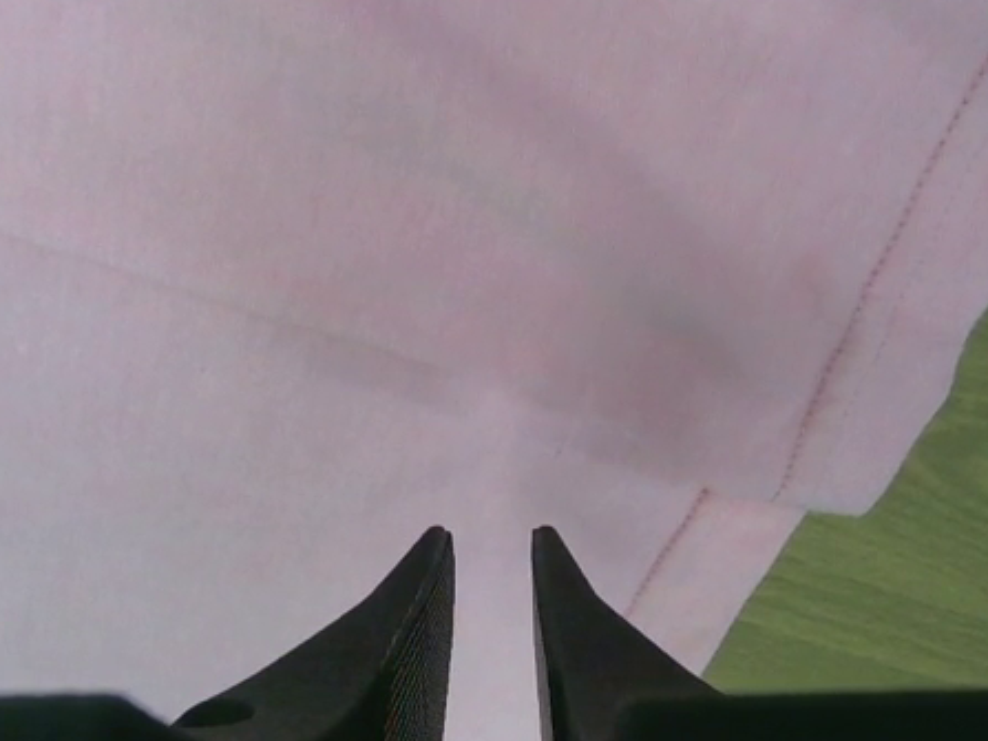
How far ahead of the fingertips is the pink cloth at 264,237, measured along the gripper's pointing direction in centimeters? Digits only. 5
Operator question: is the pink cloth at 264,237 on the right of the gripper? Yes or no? no
